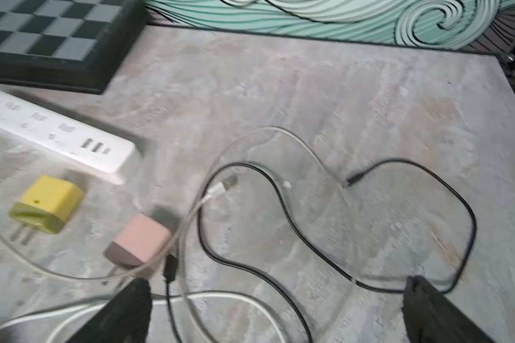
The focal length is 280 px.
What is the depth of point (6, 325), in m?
0.239
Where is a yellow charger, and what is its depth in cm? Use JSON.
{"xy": [43, 210], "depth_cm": 27.2}
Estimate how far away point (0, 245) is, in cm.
27.8
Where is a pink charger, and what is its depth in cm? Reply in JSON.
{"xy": [144, 236], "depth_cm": 26.2}
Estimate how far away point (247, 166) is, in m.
0.327
